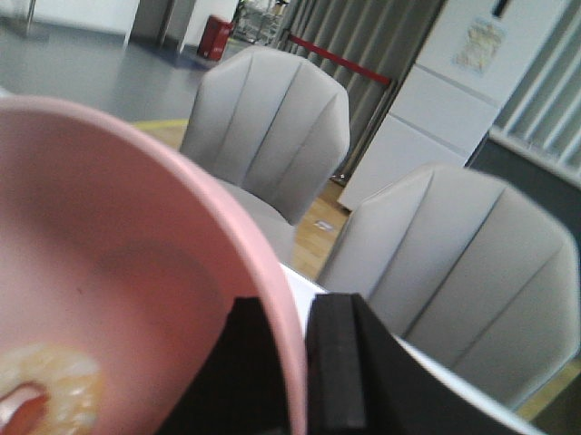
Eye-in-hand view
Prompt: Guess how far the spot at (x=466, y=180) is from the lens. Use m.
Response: 0.999

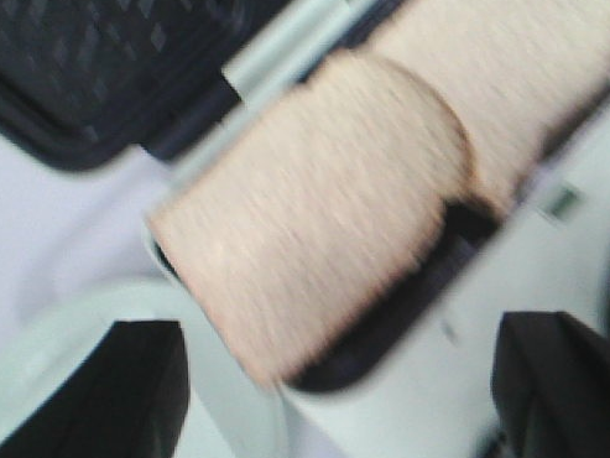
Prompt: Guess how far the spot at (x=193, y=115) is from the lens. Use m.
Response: 0.299

